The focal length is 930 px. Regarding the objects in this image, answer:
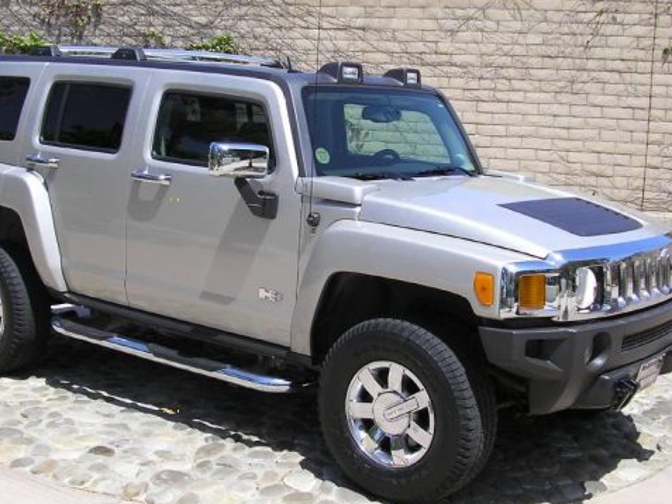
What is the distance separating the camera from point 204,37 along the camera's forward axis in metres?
13.6

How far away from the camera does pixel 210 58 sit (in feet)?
19.2

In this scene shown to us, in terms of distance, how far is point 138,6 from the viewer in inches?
548

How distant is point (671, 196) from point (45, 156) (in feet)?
30.3

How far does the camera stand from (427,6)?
41.5 ft

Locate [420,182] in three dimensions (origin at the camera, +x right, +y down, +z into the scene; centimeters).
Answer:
(43, -36, 476)

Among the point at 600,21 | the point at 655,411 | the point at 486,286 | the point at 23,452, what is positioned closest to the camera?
the point at 486,286

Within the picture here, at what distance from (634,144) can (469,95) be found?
7.48 feet

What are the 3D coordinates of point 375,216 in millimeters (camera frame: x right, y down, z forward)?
(180, -164, 4236)

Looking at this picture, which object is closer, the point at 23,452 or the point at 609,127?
the point at 23,452

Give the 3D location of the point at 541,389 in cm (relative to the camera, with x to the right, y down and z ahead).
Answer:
(87, 58, 393)

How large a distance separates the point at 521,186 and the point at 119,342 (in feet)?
7.87

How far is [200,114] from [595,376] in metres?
2.46

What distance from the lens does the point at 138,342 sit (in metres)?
5.20

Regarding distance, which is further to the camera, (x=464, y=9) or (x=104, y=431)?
(x=464, y=9)

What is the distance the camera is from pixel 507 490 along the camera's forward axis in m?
4.48

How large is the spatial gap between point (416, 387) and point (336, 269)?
65 cm

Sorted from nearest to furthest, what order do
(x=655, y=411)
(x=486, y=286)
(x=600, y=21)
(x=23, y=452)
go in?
(x=486, y=286) → (x=23, y=452) → (x=655, y=411) → (x=600, y=21)

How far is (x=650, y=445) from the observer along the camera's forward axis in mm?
5093

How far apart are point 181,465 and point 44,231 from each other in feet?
5.70

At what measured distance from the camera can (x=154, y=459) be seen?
182 inches

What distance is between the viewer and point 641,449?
5.03 meters

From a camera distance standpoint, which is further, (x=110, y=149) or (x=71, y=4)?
(x=71, y=4)
